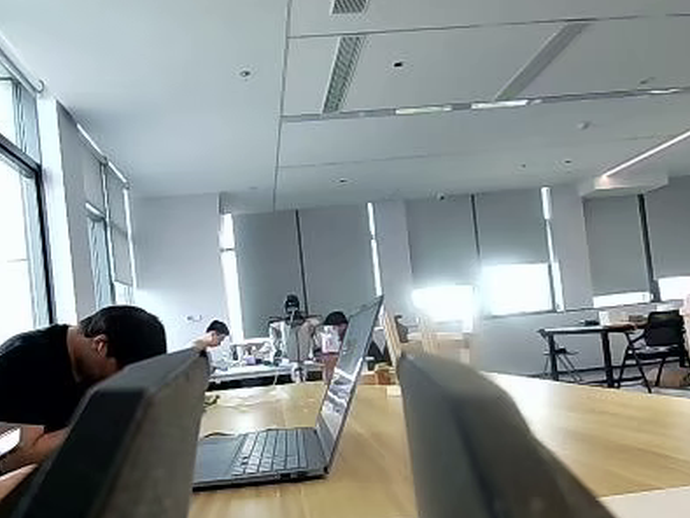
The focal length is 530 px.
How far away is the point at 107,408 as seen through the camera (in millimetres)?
64

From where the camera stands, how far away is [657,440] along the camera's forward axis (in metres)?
0.61

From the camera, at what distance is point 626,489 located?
1.484 ft

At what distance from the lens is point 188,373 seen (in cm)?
8.1

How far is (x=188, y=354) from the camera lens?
0.09 metres

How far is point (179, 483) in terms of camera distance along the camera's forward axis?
3.04 inches

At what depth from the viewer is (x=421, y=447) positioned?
0.08 m

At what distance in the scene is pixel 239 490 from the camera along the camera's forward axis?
535 millimetres

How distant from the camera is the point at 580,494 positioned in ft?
0.20
